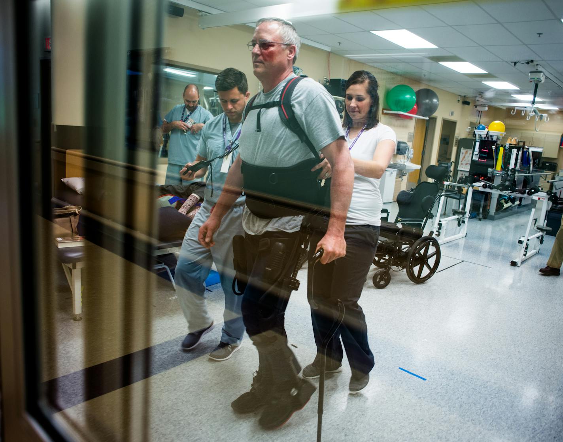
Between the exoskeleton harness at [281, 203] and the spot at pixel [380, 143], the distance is 0.5 m.
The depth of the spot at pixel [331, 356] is 2.8 m.
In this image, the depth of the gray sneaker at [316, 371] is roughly 2.8 m.
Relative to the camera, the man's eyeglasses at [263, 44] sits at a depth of 2.0 m.
